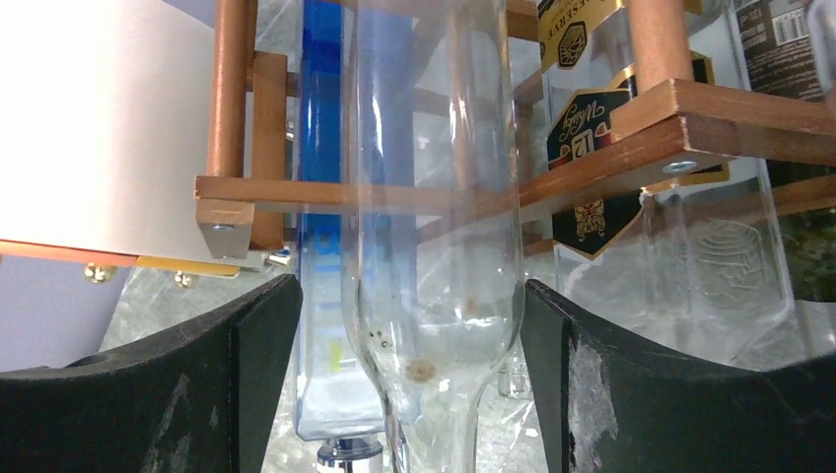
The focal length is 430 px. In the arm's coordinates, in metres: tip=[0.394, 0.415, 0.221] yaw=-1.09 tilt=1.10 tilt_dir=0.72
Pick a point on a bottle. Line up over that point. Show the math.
Bottle: at (671, 266)
Going straight down, the gripper lands at: (409, 288)
Error right in the picture ≈ 0.083 m
Error up in the picture ≈ 0.006 m
Picture right, in the arm's axes = (cos(yaw), sin(yaw)) = (cos(-1.09), sin(-1.09)) = (0.462, -0.887)
Picture up, in the arm's axes = (-sin(yaw), cos(yaw)) = (0.887, 0.462)
Move = error right × picture right + error up × picture up = 0.083 × (0.462, -0.887) + 0.006 × (0.887, 0.462) = (0.044, -0.071) m
Goal = tip + move = (0.394, 0.415) + (0.044, -0.071) = (0.438, 0.344) m
Distance to move = √(0.044² + (-0.071)²) = 0.084 m
Already lined up (within 0.02 m)? 0.084 ≥ 0.02, so no
